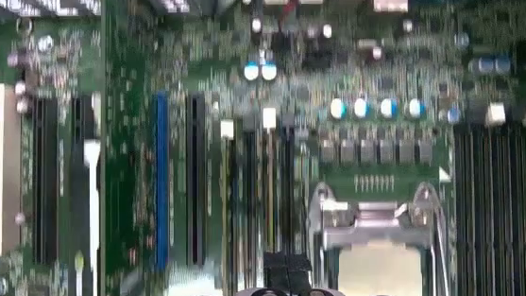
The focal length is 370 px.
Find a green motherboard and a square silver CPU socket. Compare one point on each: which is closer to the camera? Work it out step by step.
Green motherboard: at (131, 179), depth: about 16.0 cm
Square silver CPU socket: at (376, 247), depth: about 19.4 cm
Compare the depths: 16.0 < 19.4
Closer: green motherboard
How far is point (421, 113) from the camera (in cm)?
20.2
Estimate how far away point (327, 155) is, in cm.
20.2
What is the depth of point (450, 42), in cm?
20.5
